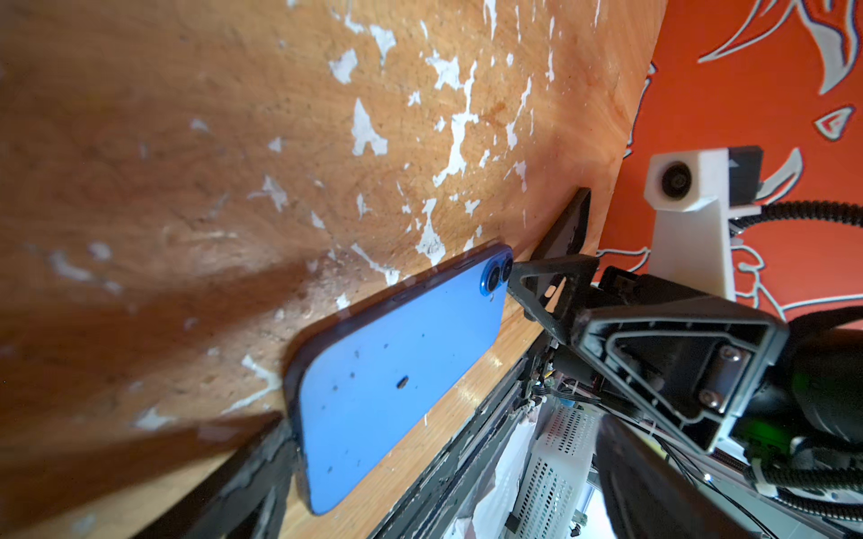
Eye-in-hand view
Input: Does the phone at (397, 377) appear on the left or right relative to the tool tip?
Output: Left.
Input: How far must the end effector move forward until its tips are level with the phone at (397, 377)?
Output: ~1.3 inches.
